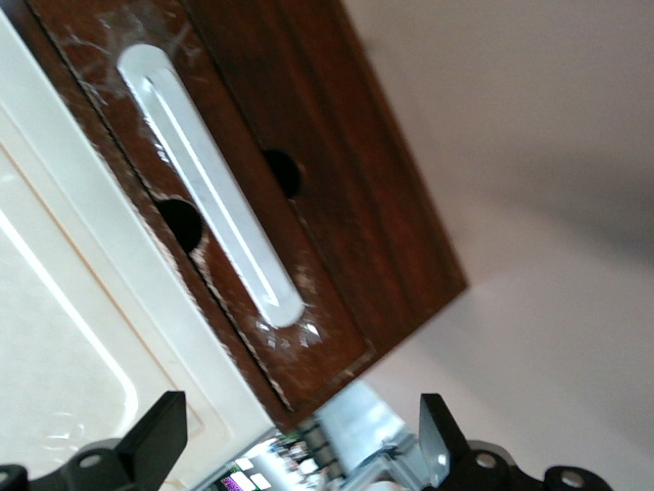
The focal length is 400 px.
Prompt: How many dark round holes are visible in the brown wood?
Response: Two holes.

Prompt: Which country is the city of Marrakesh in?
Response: Marrakesh is in Morocco.

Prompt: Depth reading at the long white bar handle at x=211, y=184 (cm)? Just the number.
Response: 25

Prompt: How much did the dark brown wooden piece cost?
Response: Can't tell from the photo.

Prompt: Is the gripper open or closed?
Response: The gripper is open, with its two black jaws wide apart.

